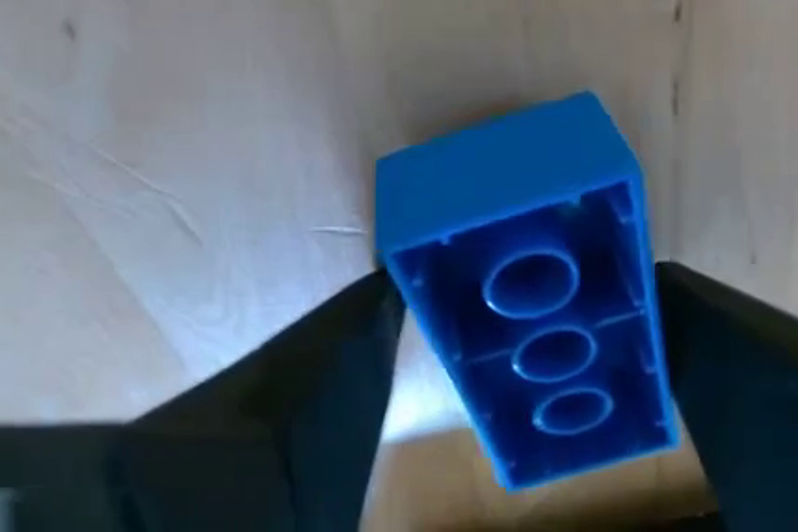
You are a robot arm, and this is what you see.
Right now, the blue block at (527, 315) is 2.5 centimetres from the gripper tips.
